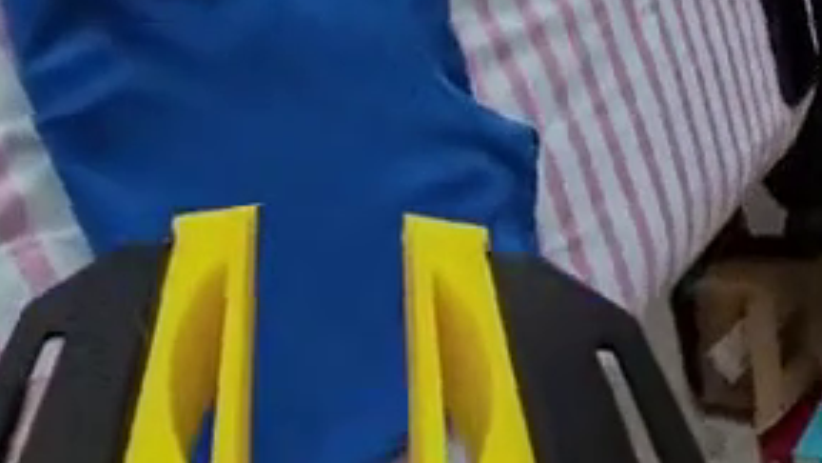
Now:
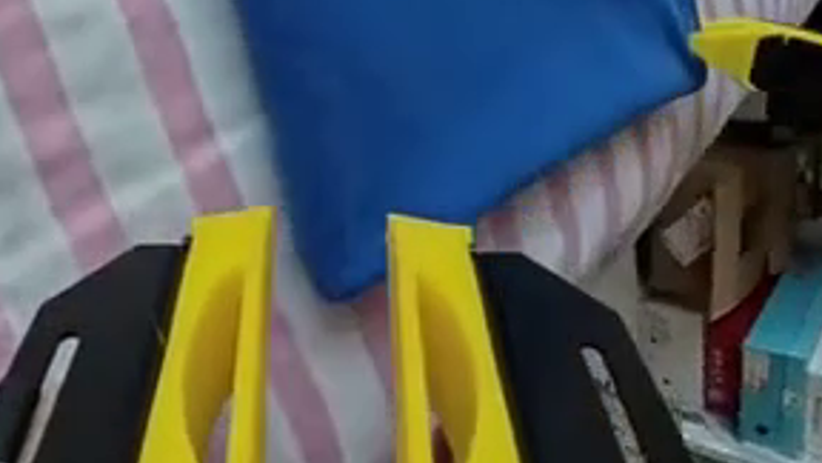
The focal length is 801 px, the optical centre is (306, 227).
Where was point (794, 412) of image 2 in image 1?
out of view
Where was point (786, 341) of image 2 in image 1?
out of view
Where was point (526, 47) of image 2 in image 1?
[369, 378]
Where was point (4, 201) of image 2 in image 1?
out of view
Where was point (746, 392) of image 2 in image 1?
out of view
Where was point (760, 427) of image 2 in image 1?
out of view
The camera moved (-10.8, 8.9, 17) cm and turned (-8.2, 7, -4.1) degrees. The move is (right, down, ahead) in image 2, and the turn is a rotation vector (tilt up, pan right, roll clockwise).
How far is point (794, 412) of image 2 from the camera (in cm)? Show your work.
In image 1: out of view, so can't triangulate
Depth: about 177.3 cm
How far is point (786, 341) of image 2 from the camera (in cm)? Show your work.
In image 1: out of view, so can't triangulate
Depth: about 176.6 cm
